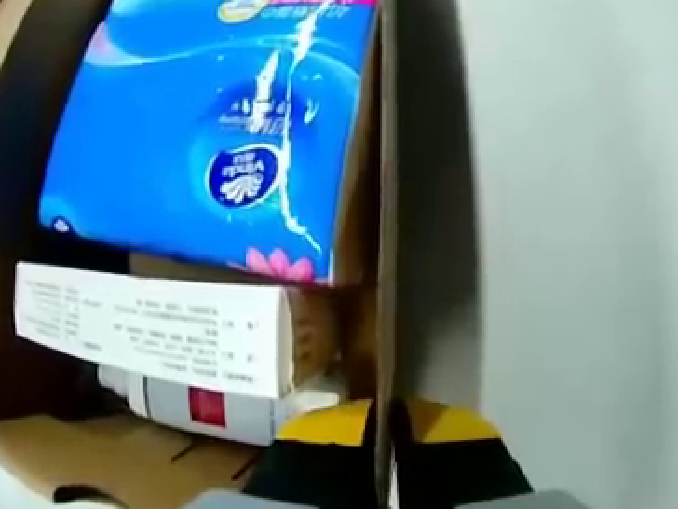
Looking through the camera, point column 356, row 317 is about 14.7 cm away.
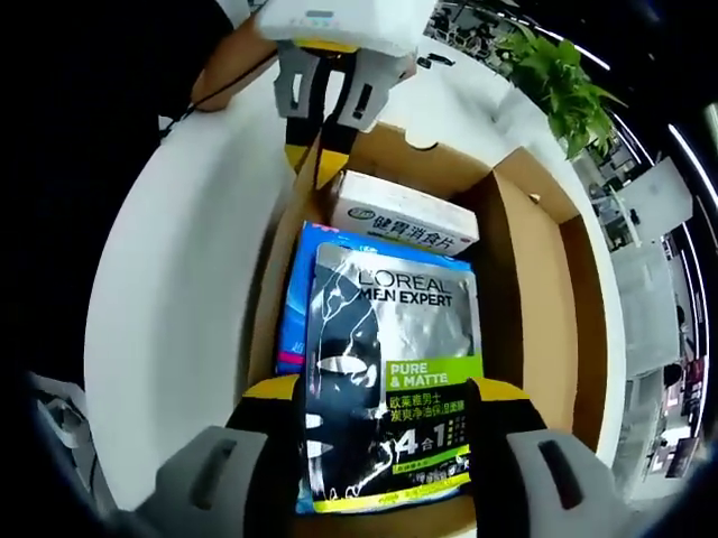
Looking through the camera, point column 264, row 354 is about 11.5 cm away.
